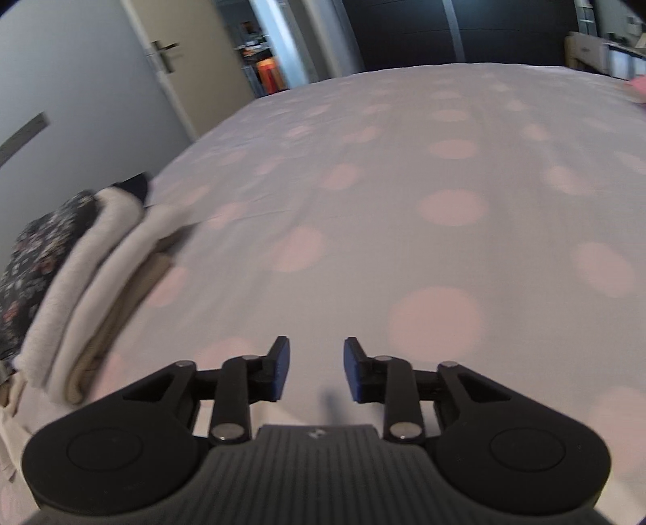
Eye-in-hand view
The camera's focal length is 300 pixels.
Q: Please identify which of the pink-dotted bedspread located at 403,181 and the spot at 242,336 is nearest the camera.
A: spot at 242,336
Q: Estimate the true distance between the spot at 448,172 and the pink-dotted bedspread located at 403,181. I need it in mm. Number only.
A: 64
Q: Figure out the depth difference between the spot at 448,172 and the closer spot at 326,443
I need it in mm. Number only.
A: 311
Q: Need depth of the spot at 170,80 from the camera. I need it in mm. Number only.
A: 1610
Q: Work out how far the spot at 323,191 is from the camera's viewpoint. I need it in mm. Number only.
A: 413
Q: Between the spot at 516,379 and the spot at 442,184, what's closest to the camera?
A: spot at 516,379
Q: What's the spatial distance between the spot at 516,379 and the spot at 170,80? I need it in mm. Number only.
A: 2355
